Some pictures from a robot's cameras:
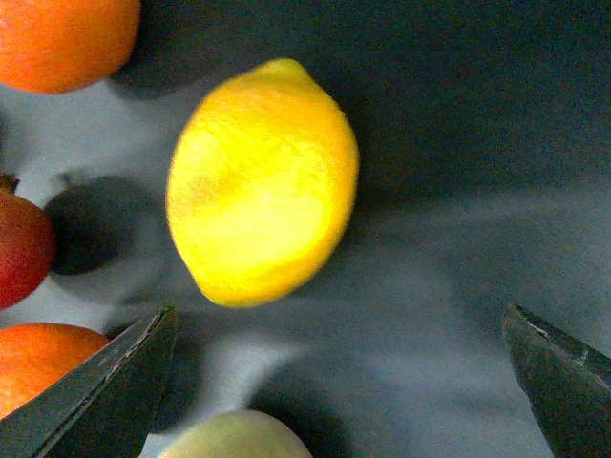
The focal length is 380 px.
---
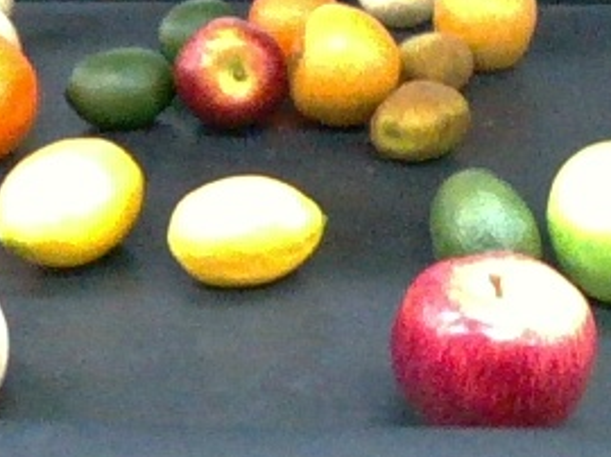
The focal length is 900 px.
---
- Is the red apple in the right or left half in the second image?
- Right.
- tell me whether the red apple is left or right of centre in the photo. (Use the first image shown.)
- Left.
